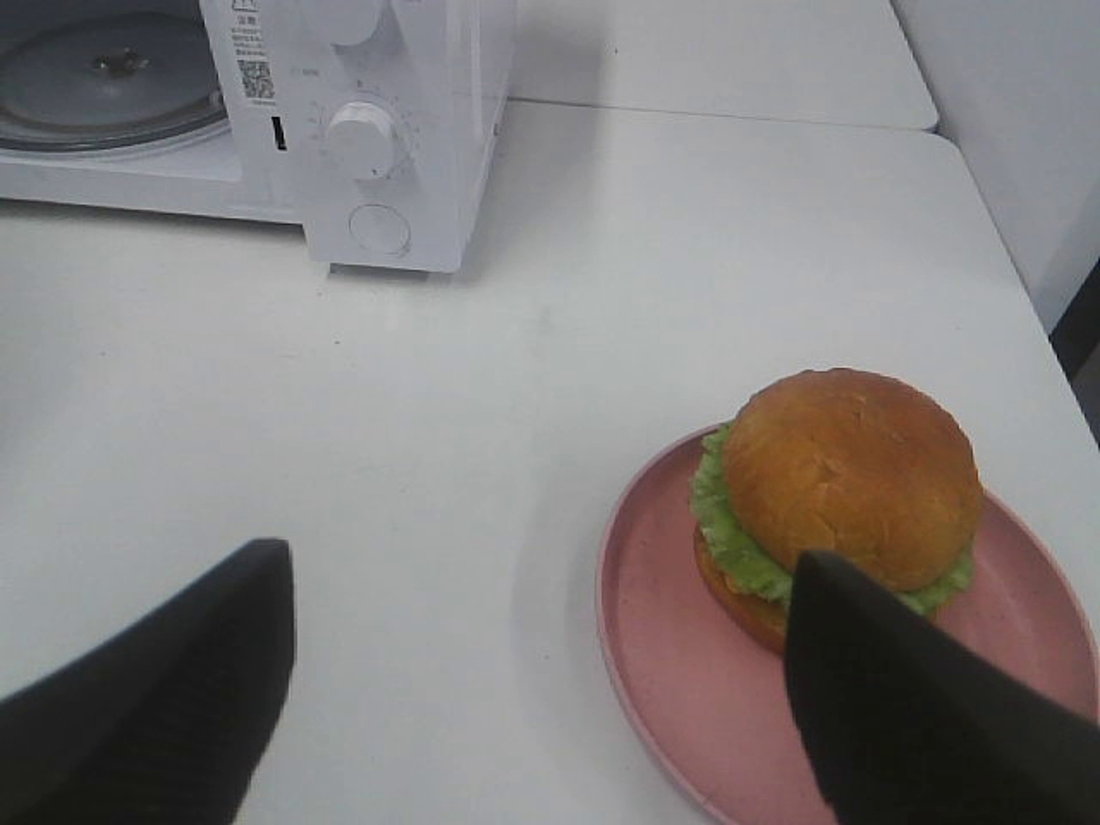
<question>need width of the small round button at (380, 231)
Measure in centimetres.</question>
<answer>3.5 centimetres</answer>
